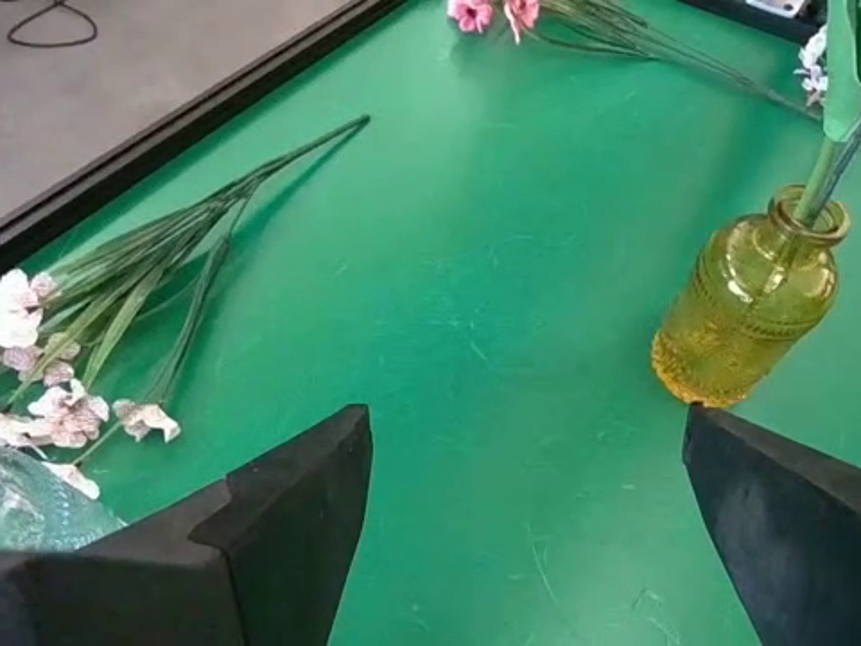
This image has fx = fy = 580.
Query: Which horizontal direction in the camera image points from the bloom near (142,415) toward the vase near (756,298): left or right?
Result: right
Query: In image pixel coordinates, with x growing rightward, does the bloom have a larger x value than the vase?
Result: no
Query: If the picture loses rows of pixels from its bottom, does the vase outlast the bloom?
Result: yes
